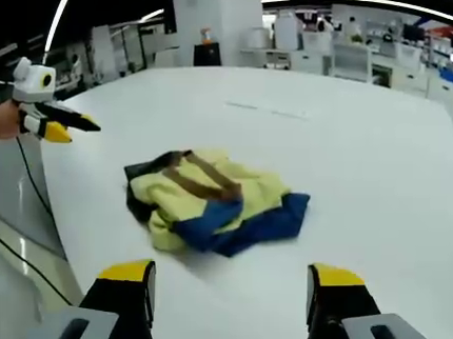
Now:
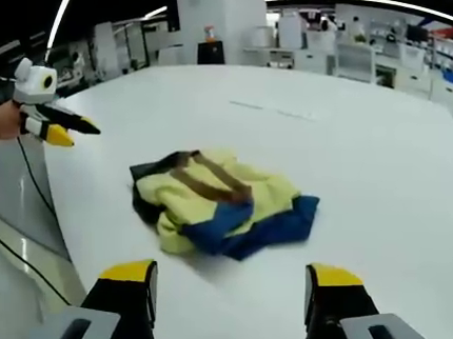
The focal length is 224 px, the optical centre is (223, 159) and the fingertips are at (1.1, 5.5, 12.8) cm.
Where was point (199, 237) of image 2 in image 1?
[189, 234]
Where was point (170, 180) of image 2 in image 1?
[162, 179]
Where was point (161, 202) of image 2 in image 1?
[154, 201]
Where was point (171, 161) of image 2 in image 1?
[164, 161]
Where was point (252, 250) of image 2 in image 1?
[242, 246]
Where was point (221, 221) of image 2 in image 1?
[211, 218]
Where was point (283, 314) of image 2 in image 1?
[276, 311]
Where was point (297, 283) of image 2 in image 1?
[288, 280]
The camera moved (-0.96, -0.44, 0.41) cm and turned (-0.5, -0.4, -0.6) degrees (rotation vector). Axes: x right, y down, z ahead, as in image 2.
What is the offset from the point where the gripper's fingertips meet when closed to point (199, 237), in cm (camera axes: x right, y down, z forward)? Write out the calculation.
Same point in image 1: (189, 234)
Lens distortion: small
Corrected for the turn = (189, 234) rotated by (0.5, 0.4, 0.6) degrees = (190, 231)
Parallax in x = 190 - 199 = -9 px, too small to triangulate
Estimated depth ~ 22.3 cm
Right of the camera ~ -2.4 cm
Down from the camera ~ 8.1 cm
From the fingertips = (right, down, depth) - fingertips = (-2.4, 8.1, 22.3) - (1.1, 5.5, 12.8) = (-3.5, 2.6, 9.5) cm
If I closed now, would that point be between the fingertips? no
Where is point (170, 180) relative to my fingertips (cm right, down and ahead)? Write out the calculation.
Same point in image 1: (162, 179)
Lens distortion: small
Corrected for the turn = (162, 179) rotated by (0.5, 0.4, 0.6) degrees = (164, 176)
Parallax in x = 164 - 170 = -6 px, too small to triangulate
Estimated depth ~ 28.0 cm
Right of the camera ~ -6.8 cm
Down from the camera ~ 2.7 cm
From the fingertips = (right, down, depth) - fingertips = (-6.8, 2.7, 28.0) - (1.1, 5.5, 12.8) = (-7.9, -2.8, 15.2) cm
If I closed now, would that point be between the fingertips? no
